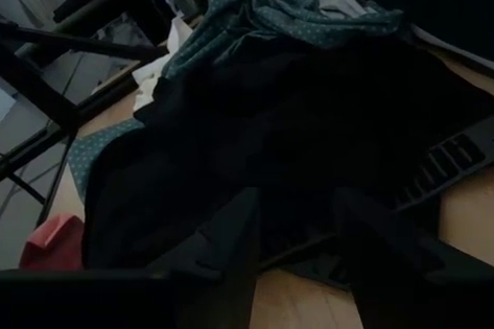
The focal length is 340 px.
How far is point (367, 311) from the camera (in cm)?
8.1
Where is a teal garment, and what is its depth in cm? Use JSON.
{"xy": [247, 16], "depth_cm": 39.5}
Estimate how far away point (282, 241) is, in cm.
22.4
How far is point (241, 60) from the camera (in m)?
0.35
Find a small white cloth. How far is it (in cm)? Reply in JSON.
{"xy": [147, 74], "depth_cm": 57.1}
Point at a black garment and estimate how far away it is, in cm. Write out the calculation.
Location: (300, 121)
Opposite edges: (86, 216), (463, 80)
Apparent size = √((463 - 86)² + (216 - 80)²) = 401 px
Actual size ≈ 29.8 cm
Depth = focal length · actual size / apparent size = 340 · 29.8 / 401 = 25.3 cm
